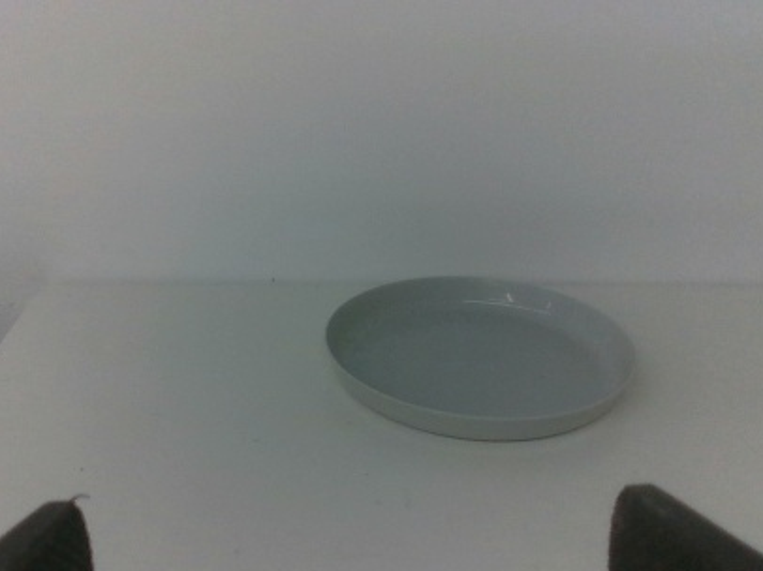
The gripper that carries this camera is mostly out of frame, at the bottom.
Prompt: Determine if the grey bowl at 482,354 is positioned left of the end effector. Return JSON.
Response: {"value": false}

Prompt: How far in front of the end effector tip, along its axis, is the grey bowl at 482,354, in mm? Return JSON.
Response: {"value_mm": 399}

